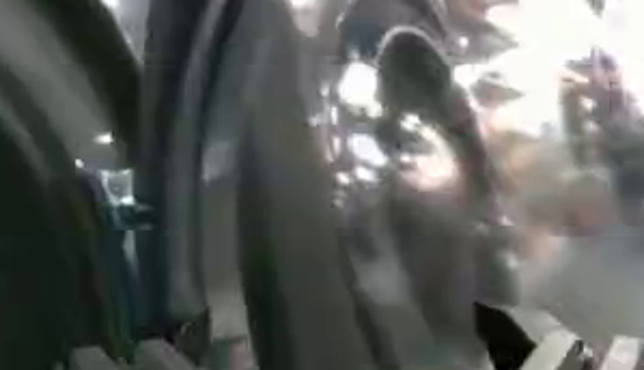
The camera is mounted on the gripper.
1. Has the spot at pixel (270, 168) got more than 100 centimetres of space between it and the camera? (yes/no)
No
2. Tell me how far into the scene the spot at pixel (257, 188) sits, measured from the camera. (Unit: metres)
0.650 metres
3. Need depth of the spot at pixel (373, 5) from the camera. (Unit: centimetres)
88.2 centimetres
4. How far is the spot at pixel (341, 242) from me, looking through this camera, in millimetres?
725 millimetres
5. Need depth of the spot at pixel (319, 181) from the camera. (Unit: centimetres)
72.0 centimetres
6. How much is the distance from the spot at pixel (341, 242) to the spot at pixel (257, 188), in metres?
0.122 metres
